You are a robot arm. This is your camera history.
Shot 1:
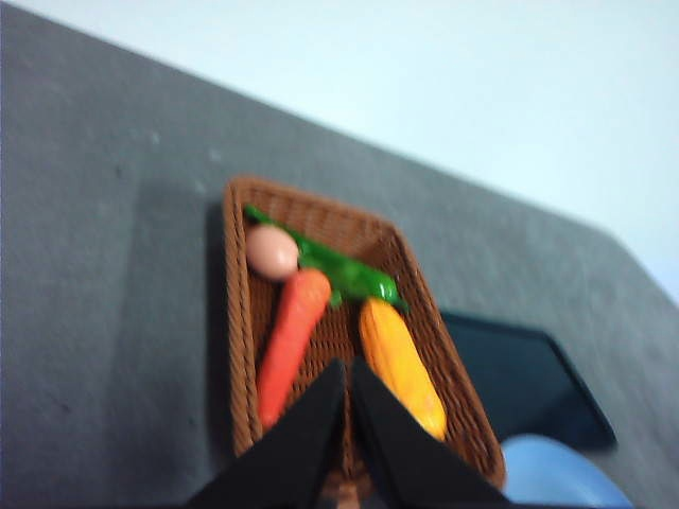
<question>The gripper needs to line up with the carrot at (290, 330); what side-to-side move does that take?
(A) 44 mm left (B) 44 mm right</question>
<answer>(A) 44 mm left</answer>
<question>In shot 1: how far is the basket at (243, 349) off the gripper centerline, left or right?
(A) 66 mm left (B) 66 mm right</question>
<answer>(A) 66 mm left</answer>
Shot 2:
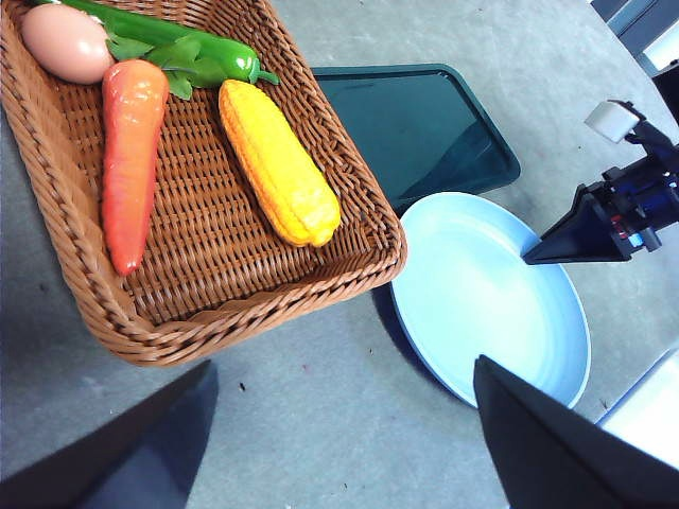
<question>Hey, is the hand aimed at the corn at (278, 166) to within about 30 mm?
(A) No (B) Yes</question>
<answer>(A) No</answer>
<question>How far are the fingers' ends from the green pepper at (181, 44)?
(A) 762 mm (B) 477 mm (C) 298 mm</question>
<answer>(C) 298 mm</answer>
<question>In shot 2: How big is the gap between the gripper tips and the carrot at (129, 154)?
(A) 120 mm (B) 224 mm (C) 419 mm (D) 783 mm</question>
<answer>(B) 224 mm</answer>
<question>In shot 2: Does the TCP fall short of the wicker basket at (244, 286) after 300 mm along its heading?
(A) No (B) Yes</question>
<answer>(A) No</answer>
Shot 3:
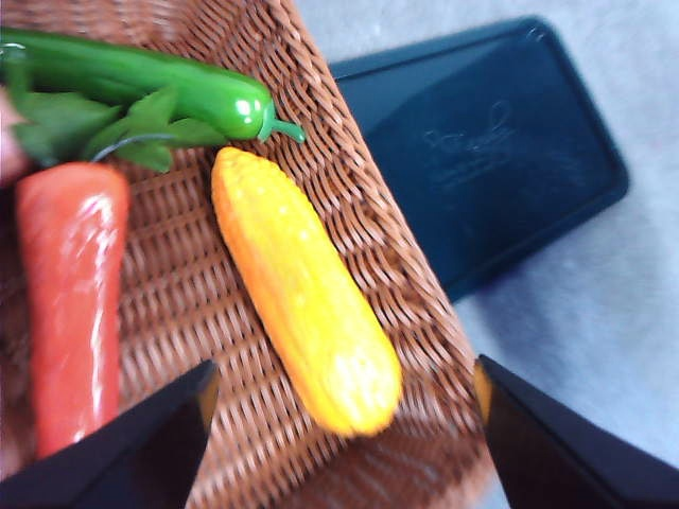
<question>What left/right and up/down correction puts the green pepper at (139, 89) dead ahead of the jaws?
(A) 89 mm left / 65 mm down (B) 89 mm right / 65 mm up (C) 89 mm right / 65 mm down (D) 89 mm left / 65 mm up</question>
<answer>(D) 89 mm left / 65 mm up</answer>
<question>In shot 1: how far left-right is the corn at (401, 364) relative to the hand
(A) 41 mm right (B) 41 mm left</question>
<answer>(A) 41 mm right</answer>
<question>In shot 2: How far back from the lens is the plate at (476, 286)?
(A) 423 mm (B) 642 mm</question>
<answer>(A) 423 mm</answer>
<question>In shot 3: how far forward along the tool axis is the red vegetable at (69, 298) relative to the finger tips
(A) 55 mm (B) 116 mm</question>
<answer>(A) 55 mm</answer>
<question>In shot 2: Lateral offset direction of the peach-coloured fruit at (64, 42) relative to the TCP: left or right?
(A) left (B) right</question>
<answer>(A) left</answer>
